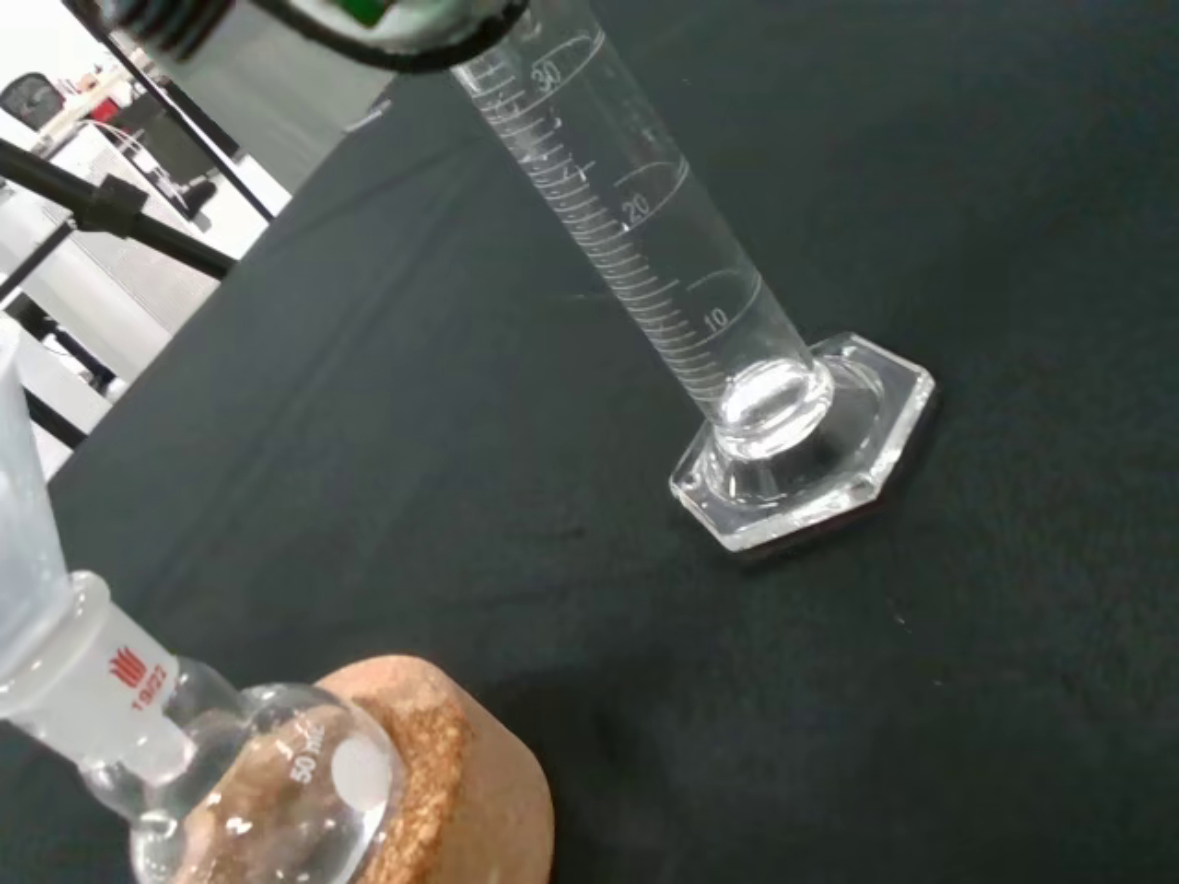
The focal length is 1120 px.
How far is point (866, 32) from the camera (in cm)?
40.1
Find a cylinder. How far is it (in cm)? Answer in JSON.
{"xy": [555, 91], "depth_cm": 19.5}
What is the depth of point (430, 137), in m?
0.681
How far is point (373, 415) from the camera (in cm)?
41.9
